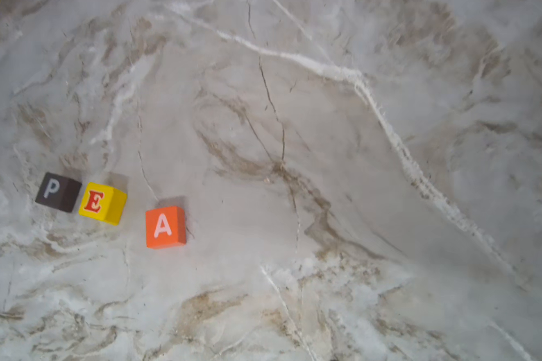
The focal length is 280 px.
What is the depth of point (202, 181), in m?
0.24
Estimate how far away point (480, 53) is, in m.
0.22
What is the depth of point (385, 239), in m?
0.21
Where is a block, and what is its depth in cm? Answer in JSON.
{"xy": [59, 189], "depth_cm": 25.4}
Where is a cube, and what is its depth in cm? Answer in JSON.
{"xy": [103, 201], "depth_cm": 23.7}
